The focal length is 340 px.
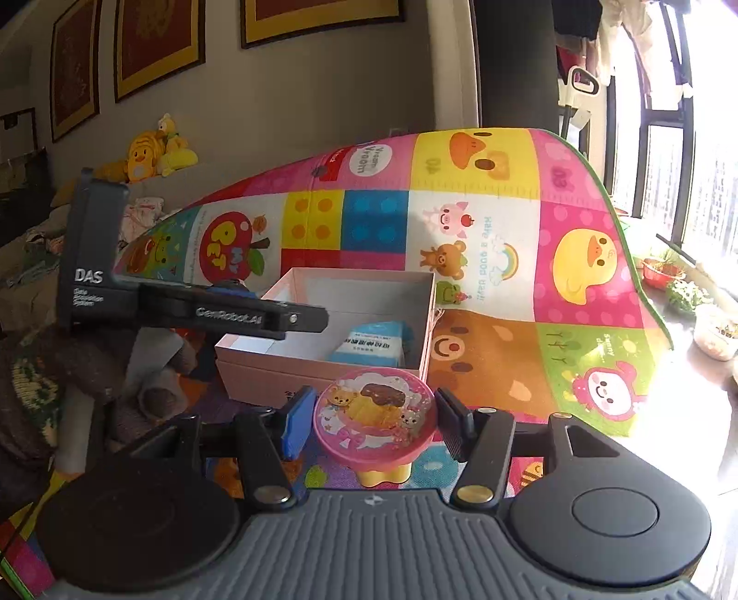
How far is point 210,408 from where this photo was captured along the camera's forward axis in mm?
331

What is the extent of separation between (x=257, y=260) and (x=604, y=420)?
1.843 feet

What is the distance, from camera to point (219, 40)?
1.086 meters

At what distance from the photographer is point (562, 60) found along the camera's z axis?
1.530 metres

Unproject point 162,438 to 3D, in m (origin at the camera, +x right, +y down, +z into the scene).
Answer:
(-0.054, 0.032, 0.071)

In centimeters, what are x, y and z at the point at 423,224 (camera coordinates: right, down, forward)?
(7.5, -13.0, 49.8)

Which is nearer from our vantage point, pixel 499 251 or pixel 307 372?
pixel 307 372

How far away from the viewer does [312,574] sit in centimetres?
3.8

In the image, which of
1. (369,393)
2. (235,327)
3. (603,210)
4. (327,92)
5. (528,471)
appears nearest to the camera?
(369,393)

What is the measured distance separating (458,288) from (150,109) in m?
1.819

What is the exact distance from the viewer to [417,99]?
3.729 feet

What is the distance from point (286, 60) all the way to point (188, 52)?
0.551 metres

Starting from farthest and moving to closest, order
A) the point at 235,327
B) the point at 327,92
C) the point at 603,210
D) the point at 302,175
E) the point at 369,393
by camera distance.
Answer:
the point at 327,92 → the point at 302,175 → the point at 603,210 → the point at 235,327 → the point at 369,393

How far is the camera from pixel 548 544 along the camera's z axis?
0.134ft

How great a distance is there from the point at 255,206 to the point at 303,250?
0.418 ft

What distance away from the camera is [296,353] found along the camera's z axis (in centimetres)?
40.2

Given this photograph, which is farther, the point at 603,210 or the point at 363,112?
the point at 363,112

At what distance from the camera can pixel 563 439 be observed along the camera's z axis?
7.3 centimetres

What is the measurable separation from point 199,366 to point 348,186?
34.8 cm

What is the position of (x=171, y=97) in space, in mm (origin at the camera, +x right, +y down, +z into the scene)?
(-1002, -1064, 1243)

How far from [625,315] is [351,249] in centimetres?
45.6

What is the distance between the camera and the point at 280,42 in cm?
107.6

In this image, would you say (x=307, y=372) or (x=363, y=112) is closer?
(x=307, y=372)
